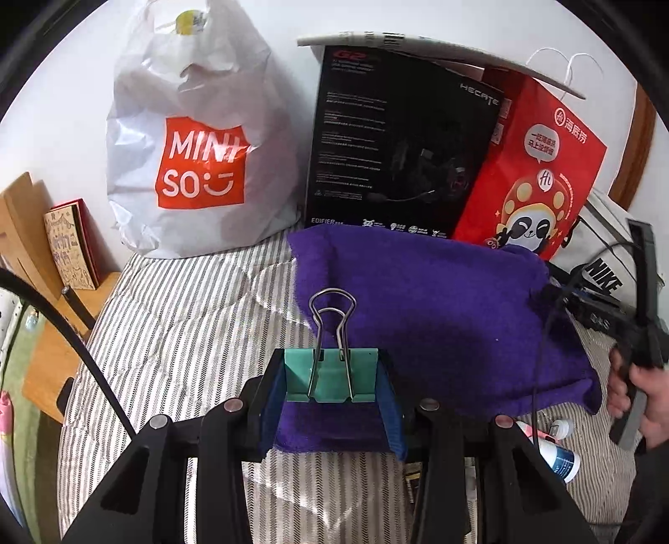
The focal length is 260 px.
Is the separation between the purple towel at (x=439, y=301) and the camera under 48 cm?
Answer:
Yes.
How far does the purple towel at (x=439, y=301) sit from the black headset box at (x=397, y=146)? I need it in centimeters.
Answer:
17.7
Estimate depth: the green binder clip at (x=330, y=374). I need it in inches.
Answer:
4.4
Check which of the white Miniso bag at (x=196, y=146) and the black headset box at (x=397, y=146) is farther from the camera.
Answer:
black headset box
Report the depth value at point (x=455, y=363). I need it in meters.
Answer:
0.213
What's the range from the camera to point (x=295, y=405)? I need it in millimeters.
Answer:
158
